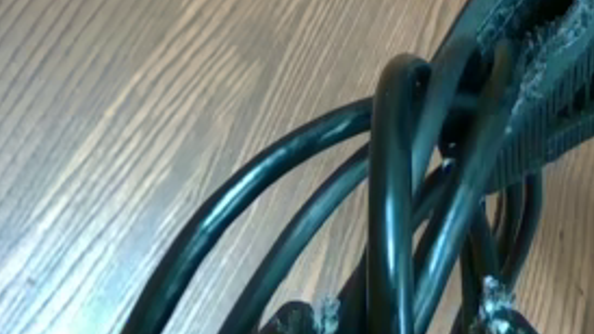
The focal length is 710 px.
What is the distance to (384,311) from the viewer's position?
0.277ft

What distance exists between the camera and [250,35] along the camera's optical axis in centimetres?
51.1

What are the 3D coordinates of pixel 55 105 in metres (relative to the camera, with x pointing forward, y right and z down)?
(0.472, -0.150, -0.041)

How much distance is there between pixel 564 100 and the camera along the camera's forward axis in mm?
126

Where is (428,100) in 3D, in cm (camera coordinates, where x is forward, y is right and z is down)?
(10.4, 2.0, -1.0)

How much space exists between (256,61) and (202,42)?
40 mm

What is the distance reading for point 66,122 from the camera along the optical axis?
1.539 ft

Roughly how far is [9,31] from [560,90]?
1.442ft

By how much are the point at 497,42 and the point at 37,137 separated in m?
0.387

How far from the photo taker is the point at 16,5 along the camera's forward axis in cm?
49.4

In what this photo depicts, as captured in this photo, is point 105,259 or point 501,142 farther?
point 105,259

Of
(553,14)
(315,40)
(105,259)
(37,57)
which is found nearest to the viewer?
(553,14)

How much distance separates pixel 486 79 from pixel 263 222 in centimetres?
34.6

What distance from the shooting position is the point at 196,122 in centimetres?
48.2

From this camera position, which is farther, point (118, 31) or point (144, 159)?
point (118, 31)

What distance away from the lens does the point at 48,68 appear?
0.480 m

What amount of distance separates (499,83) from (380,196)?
0.045 m

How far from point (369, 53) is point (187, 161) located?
6.11 inches

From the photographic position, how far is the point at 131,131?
473 millimetres

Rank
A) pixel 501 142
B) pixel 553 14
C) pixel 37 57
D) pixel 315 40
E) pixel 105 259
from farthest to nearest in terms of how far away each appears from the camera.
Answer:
pixel 315 40 > pixel 37 57 > pixel 105 259 > pixel 553 14 > pixel 501 142

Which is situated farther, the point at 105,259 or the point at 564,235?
the point at 564,235

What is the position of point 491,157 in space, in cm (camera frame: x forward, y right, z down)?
(11.1, 3.1, -0.1)

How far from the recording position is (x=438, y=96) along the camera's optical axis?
0.351 feet
